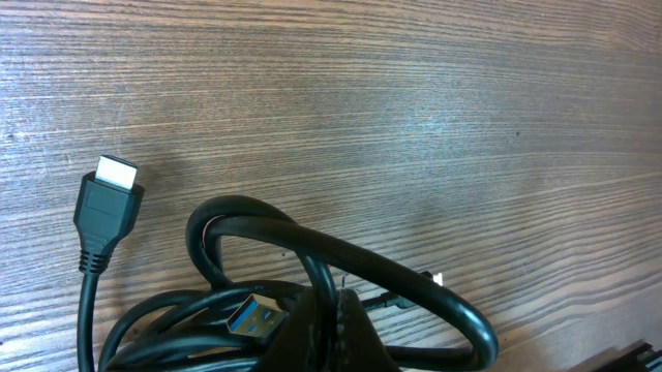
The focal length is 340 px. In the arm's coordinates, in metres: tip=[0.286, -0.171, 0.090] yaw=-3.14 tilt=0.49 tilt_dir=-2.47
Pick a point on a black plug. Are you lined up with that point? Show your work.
Black plug: at (109, 194)
Spot straight below the gripper: (258, 218)
Gap right in the image ≈ -0.063 m
Gap up in the image ≈ 0.025 m
Image right, in the arm's axes = (cos(yaw), sin(yaw)) = (cos(-3.14), sin(-3.14)) = (-1.000, -0.002)
Image up, in the arm's axes = (-sin(yaw), cos(yaw)) = (0.002, -1.000)
Move = gap right × image right + gap up × image up = -0.063 × (-1.000, -0.002) + 0.025 × (0.002, -1.000) = (0.063, -0.025) m
Goal = tip + move = (0.286, -0.171) + (0.063, -0.025) = (0.349, -0.196) m
Distance to move = √(0.063² + (-0.025)²) = 0.068 m
Lined up (within 0.02 m)? 0.068 ≥ 0.02, so no
